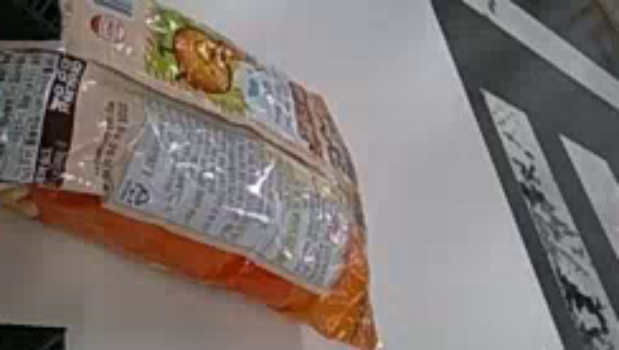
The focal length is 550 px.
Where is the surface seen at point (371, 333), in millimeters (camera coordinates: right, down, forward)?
(29, 77, 269)

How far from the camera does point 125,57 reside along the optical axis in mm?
211

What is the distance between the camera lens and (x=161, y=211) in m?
0.20

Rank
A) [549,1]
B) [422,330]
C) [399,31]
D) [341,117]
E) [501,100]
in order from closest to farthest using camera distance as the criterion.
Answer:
[422,330] → [341,117] → [399,31] → [501,100] → [549,1]

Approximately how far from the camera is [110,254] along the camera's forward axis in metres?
0.24

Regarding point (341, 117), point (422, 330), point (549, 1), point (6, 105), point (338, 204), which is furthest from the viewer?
point (549, 1)

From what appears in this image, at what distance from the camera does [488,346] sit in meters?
0.39

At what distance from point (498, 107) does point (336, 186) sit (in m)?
2.79

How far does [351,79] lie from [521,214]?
211.1 centimetres

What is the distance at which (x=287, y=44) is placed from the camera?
0.43m

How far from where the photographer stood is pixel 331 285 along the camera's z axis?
253 millimetres

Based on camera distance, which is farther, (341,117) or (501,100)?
(501,100)

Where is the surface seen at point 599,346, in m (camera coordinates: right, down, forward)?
(1.119, 0.665, 2.214)

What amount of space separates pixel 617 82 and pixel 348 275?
18.375ft

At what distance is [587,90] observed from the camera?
423.8 centimetres

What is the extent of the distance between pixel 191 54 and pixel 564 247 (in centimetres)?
255.0

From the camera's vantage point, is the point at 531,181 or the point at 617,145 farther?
the point at 617,145

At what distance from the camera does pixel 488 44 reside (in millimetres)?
3310

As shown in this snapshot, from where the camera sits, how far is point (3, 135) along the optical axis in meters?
0.17

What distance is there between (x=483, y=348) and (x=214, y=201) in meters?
0.25

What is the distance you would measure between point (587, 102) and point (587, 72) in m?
0.64

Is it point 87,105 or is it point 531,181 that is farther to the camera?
point 531,181

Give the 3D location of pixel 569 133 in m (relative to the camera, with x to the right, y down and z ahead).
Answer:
(1.539, -0.250, 3.413)
